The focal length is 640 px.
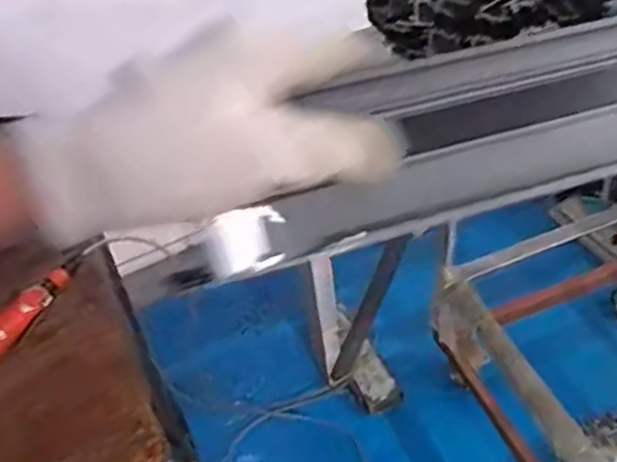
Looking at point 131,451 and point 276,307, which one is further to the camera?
point 276,307

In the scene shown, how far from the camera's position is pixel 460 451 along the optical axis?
148.4 centimetres

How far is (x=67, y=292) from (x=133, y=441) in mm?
282

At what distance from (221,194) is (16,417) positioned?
0.715 metres

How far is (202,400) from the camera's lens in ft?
5.387

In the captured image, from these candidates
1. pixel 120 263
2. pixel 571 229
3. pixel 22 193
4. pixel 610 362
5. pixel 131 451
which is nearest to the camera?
pixel 22 193

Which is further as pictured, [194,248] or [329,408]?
[194,248]

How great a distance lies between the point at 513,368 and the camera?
1.217 meters

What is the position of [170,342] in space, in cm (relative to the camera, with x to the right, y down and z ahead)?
(-36.4, 29.4, 170.6)

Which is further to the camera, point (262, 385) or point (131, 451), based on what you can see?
point (262, 385)

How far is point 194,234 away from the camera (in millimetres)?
1820

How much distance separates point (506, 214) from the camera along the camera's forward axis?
1.413 metres

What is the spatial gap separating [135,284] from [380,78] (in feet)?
5.195

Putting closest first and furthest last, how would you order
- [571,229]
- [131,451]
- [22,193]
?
[22,193] → [131,451] → [571,229]

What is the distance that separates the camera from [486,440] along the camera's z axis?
4.846 ft

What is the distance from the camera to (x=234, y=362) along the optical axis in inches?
66.15

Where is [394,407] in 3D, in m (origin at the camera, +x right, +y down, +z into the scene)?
(0.214, 0.436, 1.563)

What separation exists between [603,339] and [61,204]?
63.89 inches

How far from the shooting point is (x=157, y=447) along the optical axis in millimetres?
762

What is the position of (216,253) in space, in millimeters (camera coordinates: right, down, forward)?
(-254, 61, 1784)

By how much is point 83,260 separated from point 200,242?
82.9cm

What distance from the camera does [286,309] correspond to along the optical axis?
1.713 metres

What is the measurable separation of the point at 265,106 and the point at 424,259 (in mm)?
1321
